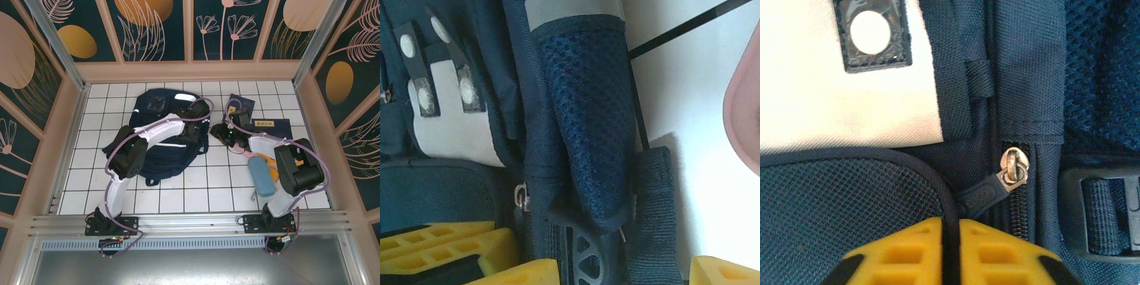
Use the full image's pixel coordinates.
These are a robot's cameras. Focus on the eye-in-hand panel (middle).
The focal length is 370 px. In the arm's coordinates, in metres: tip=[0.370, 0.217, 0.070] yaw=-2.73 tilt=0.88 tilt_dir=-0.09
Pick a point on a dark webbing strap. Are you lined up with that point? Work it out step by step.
Dark webbing strap: at (656, 230)
Spot straight below the gripper: (739, 224)
Offset right in the picture ≈ -0.030 m
Offset up in the picture ≈ -0.006 m
Picture right, in the arm's axes = (cos(yaw), sin(yaw)) = (cos(-2.73), sin(-2.73)) = (-0.916, -0.400)
Picture up, in the arm's axes = (-sin(yaw), cos(yaw)) = (0.400, -0.916)
Move = offset right * picture right + offset up * picture up = -0.030 * (-0.916, -0.400) + (-0.006) * (0.400, -0.916) = (0.025, 0.017) m
Goal = tip + move = (0.370, 0.217) + (0.025, 0.017) = (0.395, 0.234) m
Distance to move = sqrt(0.025^2 + 0.017^2) = 0.030 m
Lined up (within 0.02 m)? 0.030 >= 0.02, so no
